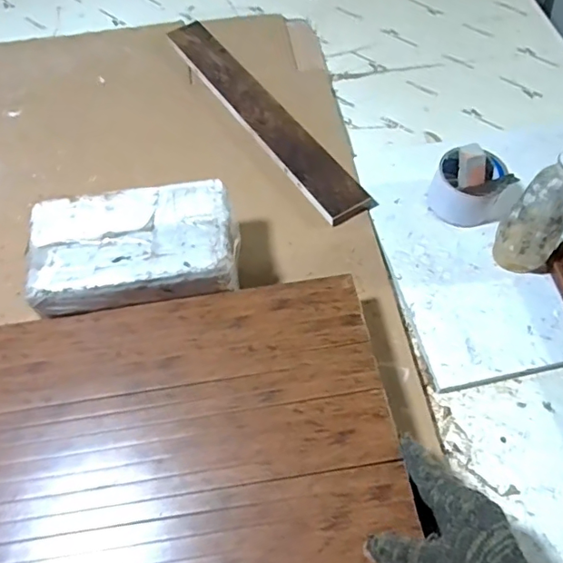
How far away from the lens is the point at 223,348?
19.76 inches

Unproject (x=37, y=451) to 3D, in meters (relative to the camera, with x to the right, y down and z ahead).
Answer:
(-0.208, 0.145, 0.450)

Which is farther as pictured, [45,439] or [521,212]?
[521,212]

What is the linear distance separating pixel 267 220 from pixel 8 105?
1.459 ft

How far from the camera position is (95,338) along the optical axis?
20.08 inches

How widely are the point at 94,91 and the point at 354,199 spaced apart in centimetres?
43.1

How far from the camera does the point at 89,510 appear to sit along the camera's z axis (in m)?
0.426

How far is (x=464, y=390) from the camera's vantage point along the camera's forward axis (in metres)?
0.546

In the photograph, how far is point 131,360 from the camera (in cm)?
49.7

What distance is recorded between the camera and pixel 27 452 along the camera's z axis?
1.475 ft

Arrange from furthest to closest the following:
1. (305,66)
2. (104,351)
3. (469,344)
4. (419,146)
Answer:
(305,66) > (419,146) > (469,344) > (104,351)

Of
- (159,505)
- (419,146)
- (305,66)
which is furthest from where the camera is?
(305,66)

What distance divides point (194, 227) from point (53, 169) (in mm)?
310

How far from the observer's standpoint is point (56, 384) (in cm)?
48.6

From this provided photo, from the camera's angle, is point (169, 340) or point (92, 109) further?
point (92, 109)

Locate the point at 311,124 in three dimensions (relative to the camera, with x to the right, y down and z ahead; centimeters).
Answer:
(4.2, -21.7, 73.0)

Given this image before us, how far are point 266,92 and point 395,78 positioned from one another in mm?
209

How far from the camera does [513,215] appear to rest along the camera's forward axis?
562mm

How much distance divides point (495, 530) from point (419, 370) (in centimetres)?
19.8

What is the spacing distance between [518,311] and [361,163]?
276 mm

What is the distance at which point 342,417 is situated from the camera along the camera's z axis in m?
0.457

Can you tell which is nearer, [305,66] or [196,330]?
[196,330]

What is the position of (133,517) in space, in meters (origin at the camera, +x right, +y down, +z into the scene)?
(-0.119, 0.190, 0.425)
